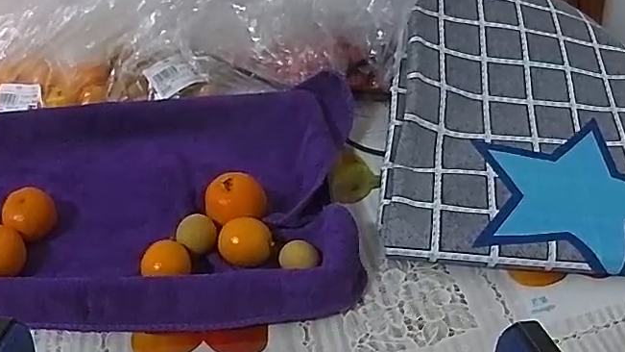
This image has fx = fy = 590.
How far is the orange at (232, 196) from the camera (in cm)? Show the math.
Actual span ≈ 4.0 cm
Edges: (205, 201), (263, 191)
Span in the image = √((263 − 205)² + (201 − 191)²) = 59 px
Distance = focal length × actual span ÷ span in the image = 590 × 4.0 ÷ 59 = 40.0 cm
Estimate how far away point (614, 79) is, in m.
0.47
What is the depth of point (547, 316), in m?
0.33
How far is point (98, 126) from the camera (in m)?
0.51
